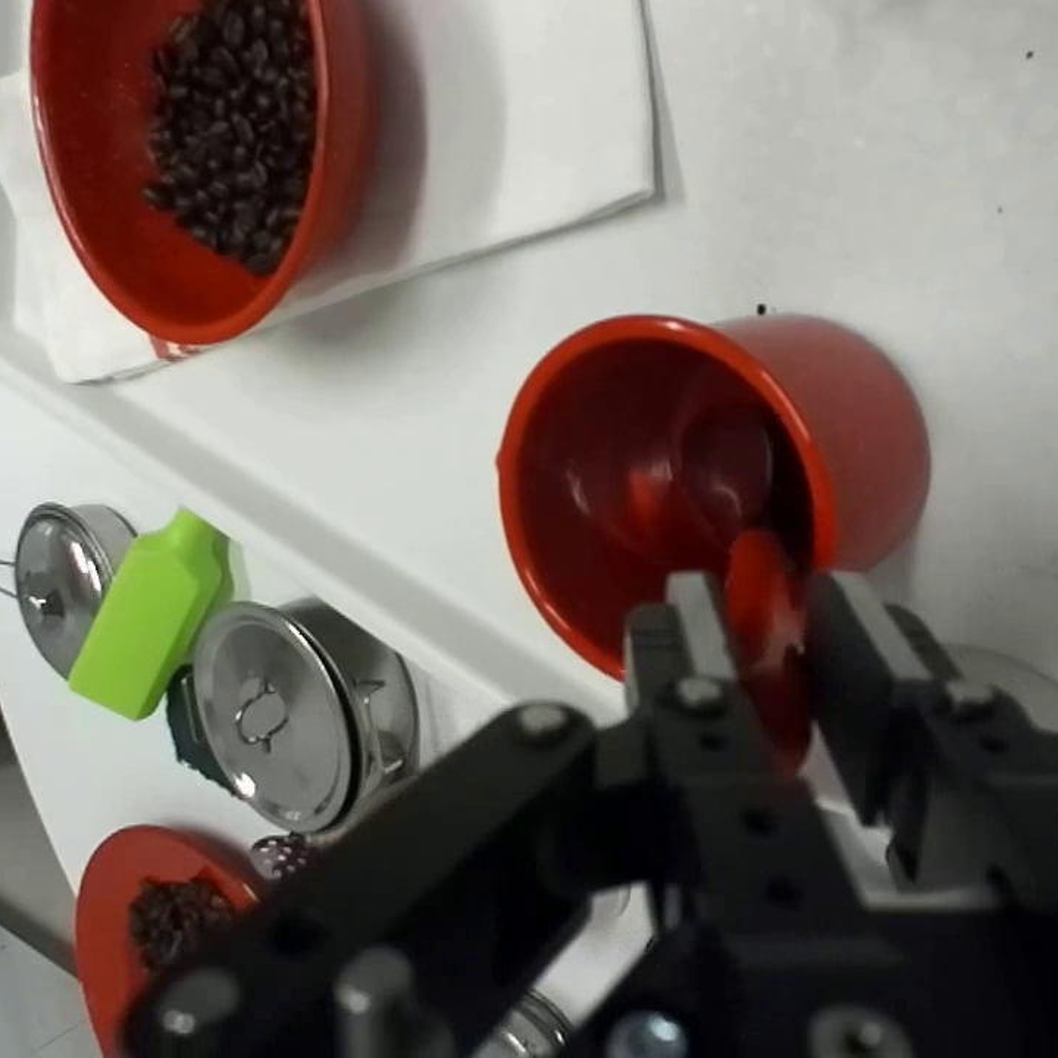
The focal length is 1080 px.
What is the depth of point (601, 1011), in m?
0.087
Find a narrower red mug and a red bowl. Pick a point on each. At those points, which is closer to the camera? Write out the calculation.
Narrower red mug: at (609, 401), depth: about 27.4 cm
Red bowl: at (178, 288), depth: about 40.0 cm
Compare the depths: 27.4 < 40.0
Closer: narrower red mug
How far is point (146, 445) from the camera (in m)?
0.479
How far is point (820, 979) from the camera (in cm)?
7.7
